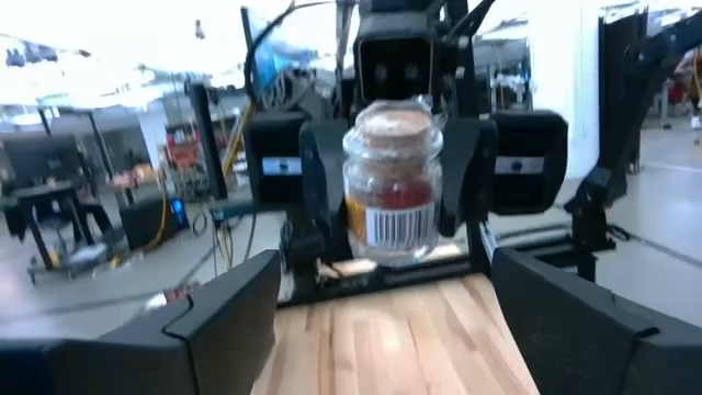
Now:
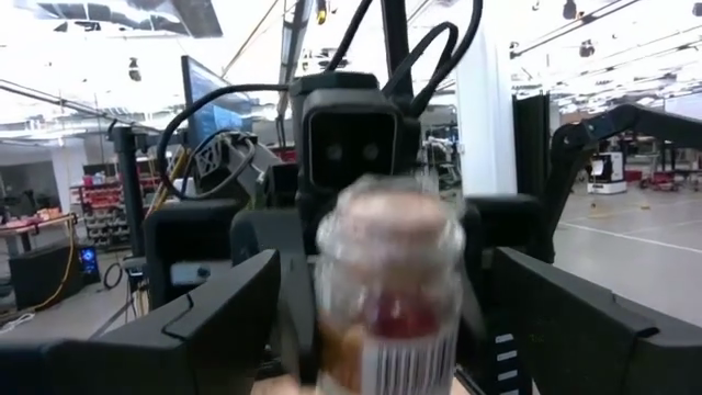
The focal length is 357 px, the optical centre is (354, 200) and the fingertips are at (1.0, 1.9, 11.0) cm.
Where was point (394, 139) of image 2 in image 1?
[431, 61]
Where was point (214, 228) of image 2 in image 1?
[288, 135]
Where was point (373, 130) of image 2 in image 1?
[412, 52]
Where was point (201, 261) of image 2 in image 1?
[281, 157]
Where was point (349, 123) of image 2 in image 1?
[392, 47]
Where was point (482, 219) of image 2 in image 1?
[498, 132]
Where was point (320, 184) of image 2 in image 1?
[369, 100]
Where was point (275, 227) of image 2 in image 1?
[330, 134]
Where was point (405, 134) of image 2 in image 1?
[441, 55]
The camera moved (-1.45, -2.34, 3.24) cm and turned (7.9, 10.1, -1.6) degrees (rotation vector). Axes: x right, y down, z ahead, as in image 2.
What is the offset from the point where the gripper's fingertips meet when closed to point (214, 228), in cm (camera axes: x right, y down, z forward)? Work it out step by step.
In image 1: (288, 135)
Lens distortion: small
Without the rotation = (288, 135) rotated by (-7.9, -10.1, 1.6) degrees = (223, 180)
Shift in y = 180 - 228 = -48 px
Pixels from centre = 180 - 200 = -20 px
Depth = (focal length * move down - pixels from centre * move ahead) / shift = (357 * (-2.34) - (-20) * 3.24) / (-48) = (-835.38 - (-64.8)) / (-48) = -770.58 / (-48) = 16.1 cm
Right of the camera = (x - centre x) * depth / focal length = (214 - 354) * 16.1 / 357 = -6.3 cm
Down from the camera = (y - centre y) * depth / focal length = (228 - 200) * 16.1 / 357 = 1.3 cm
From the fingertips = (right, down, depth) - fingertips = (-6.3, 1.3, 16.1) - (1.0, 1.9, 11.0) = (-7.3, -0.6, 5.1) cm
Between the fingers? no
